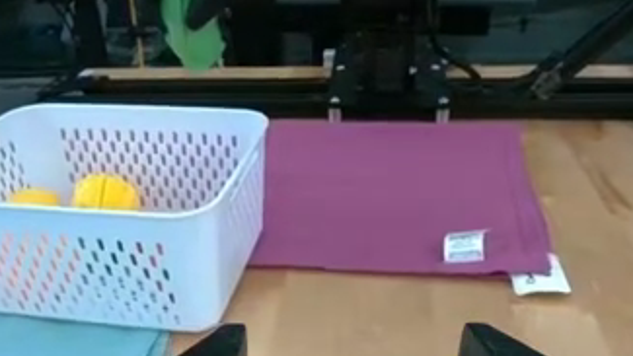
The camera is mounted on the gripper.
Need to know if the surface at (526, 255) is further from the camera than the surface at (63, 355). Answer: yep
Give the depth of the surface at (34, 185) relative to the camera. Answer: about 0.449 m
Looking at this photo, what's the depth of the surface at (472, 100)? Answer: about 0.638 m
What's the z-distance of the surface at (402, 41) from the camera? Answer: about 0.635 m
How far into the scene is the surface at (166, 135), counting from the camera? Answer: about 0.448 m
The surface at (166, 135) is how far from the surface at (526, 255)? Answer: about 0.258 m
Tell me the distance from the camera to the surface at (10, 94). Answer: about 3.182 m
